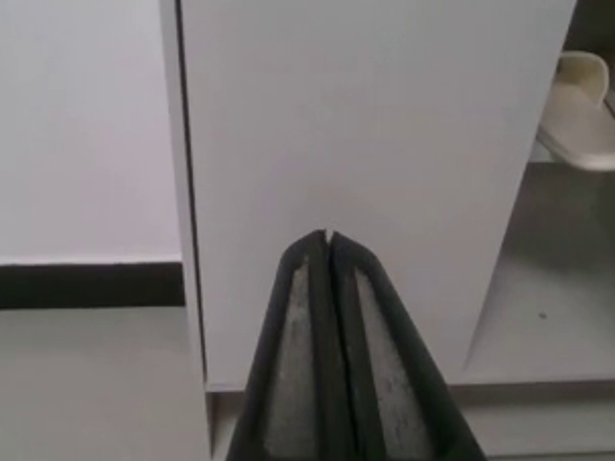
* **camera-to-spot at pixel column 404, row 240 distance:** 47.2 cm
* **camera range to the spot at pixel column 593, row 198:** 77.2 cm
* **estimated 3D distance, the spot at pixel column 506, row 309 to the spot at pixel column 256, row 78:** 38.3 cm
* **distant one of the spot at pixel column 388, row 63, the spot at pixel column 506, row 309:** The spot at pixel column 506, row 309
* **the spot at pixel column 344, row 187 vs the spot at pixel column 53, row 356 farther:** The spot at pixel column 53, row 356
* **the spot at pixel column 256, row 78 observed depth:** 38.3 cm
